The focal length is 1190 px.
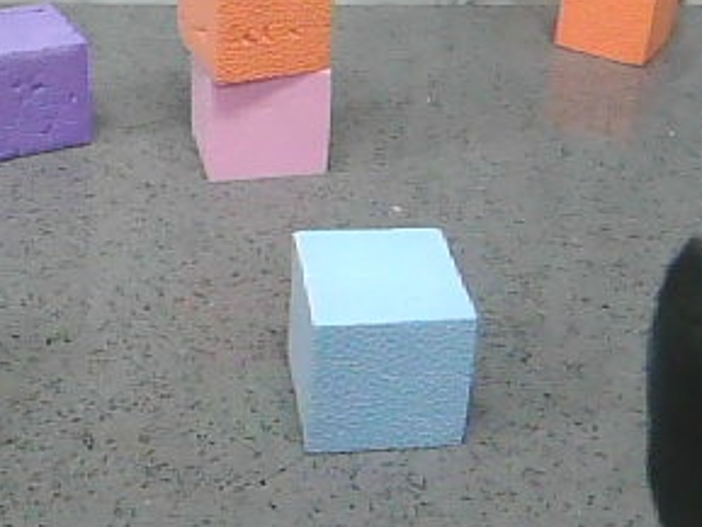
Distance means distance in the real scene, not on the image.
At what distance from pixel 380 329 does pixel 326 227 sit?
0.17m

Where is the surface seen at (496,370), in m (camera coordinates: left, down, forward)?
(-0.059, 0.043, 0.497)

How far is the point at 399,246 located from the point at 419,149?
0.651 feet

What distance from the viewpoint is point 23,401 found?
46.2 centimetres

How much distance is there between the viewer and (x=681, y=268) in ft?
0.35

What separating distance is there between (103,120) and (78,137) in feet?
0.11

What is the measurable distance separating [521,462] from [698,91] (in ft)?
1.20

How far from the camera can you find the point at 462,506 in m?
0.43

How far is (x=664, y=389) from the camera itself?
10.6cm

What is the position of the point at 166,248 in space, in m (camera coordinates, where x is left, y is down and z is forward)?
(0.086, -0.007, 0.554)

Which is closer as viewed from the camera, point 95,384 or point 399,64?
point 95,384

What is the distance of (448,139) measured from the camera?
26.04 inches

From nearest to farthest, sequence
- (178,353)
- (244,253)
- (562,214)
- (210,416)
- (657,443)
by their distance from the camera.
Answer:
1. (657,443)
2. (210,416)
3. (178,353)
4. (244,253)
5. (562,214)

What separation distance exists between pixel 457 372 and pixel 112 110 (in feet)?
1.02

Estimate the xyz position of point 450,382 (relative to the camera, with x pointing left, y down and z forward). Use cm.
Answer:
(-3.6, 4.3, 44.1)

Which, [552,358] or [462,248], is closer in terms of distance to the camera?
[552,358]

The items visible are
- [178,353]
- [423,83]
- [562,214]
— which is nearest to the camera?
[178,353]

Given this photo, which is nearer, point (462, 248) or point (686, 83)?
point (462, 248)

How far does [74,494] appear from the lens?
16.69 inches

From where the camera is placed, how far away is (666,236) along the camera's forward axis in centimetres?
59.1

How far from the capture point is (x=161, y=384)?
47.6cm

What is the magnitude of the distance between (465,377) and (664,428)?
0.34 meters

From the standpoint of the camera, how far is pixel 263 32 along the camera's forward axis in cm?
56.0
